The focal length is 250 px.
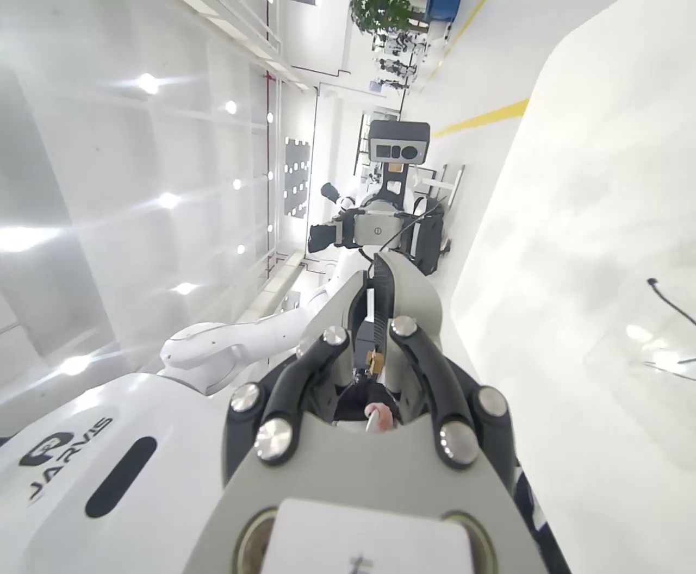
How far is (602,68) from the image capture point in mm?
327

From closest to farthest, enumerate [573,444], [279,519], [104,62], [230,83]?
[279,519], [573,444], [104,62], [230,83]

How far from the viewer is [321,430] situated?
61mm

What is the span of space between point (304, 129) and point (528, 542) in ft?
26.882

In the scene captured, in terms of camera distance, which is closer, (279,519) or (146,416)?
(279,519)

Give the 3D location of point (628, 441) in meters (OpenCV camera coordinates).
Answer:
(0.230, 0.153, 0.213)

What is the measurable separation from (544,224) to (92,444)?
2.080ft

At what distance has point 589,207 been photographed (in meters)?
0.301

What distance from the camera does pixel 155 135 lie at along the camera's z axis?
377.1cm

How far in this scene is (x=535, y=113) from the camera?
0.459m

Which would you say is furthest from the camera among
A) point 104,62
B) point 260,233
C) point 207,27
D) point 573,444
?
point 260,233

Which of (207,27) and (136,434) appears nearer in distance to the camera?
(136,434)

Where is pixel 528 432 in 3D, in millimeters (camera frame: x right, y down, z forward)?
(210, 217, 319)

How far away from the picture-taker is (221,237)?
5.262 metres

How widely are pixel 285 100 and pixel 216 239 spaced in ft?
14.859

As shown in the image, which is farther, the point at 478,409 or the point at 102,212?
the point at 102,212

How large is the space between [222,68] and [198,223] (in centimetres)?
312.9

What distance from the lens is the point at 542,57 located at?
1.623 meters

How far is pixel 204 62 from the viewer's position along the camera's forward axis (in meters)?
4.428

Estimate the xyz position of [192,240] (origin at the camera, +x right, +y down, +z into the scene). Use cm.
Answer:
(-336.0, -53.3, 459.4)

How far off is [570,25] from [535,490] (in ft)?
7.397

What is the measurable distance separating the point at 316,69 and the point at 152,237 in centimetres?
571.4

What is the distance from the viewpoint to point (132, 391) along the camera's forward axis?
33.9cm
